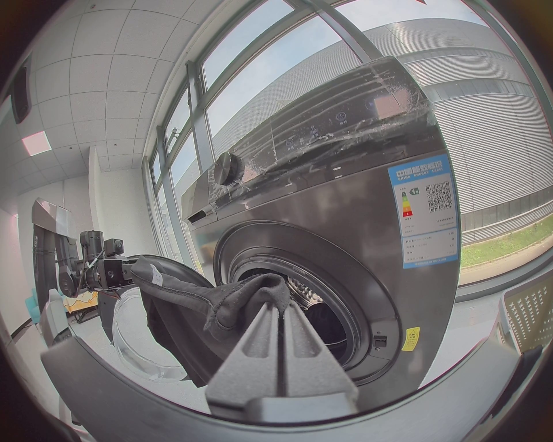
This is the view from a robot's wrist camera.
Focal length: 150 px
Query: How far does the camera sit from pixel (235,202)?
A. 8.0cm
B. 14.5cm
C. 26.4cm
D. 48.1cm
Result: C.
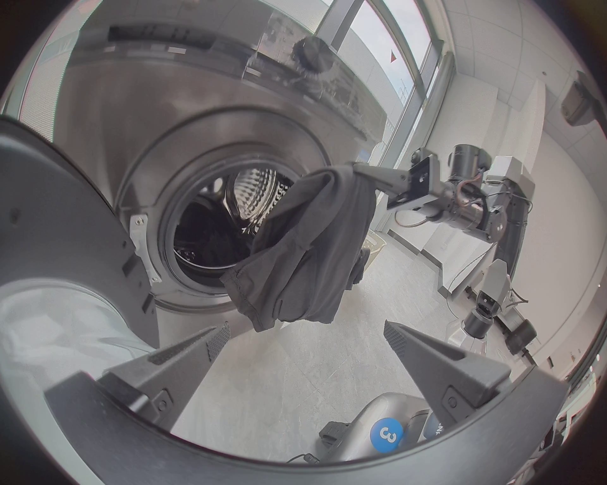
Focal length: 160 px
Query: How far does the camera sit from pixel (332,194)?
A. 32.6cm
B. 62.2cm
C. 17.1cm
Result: C.
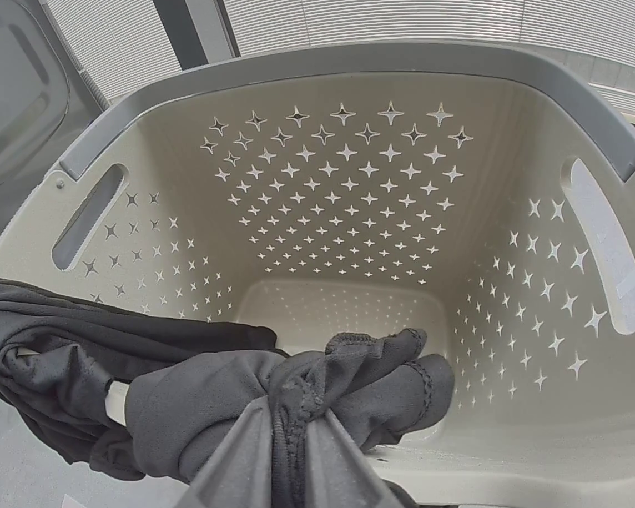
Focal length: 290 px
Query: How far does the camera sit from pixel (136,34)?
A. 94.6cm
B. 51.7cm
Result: B.
